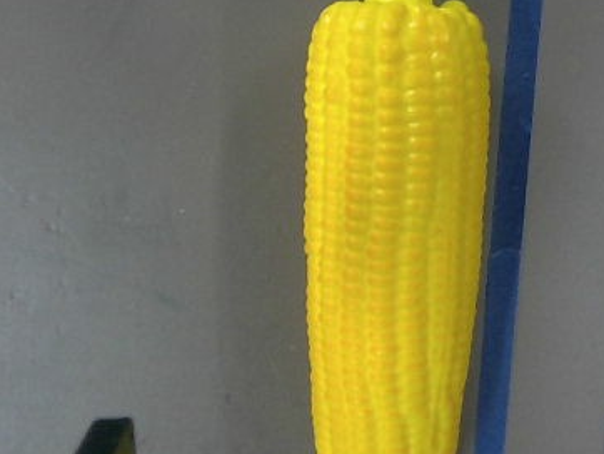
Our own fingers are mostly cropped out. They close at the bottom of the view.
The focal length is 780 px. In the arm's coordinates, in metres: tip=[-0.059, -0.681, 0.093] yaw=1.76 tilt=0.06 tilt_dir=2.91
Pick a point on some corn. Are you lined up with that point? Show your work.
Corn: pixel (396, 72)
Where the gripper would land: (351, 364)
Offset right in the picture ~ 0.012 m
Offset up in the picture ~ 0.076 m
Picture right, in the arm's axes = (cos(yaw), sin(yaw)) = (cos(1.76), sin(1.76)) = (-0.188, 0.982)
Picture up, in the arm's axes = (-sin(yaw), cos(yaw)) = (-0.982, -0.188)
Move = offset right * picture right + offset up * picture up = 0.012 * (-0.188, 0.982) + 0.076 * (-0.982, -0.188) = (-0.077, -0.003) m
Goal = tip + move = (-0.059, -0.681) + (-0.077, -0.003) = (-0.136, -0.684) m
Distance to move = sqrt((-0.077)**2 + (-0.003)**2) = 0.077 m
Lined up (within 0.02 m)? 0.077 >= 0.02, so no
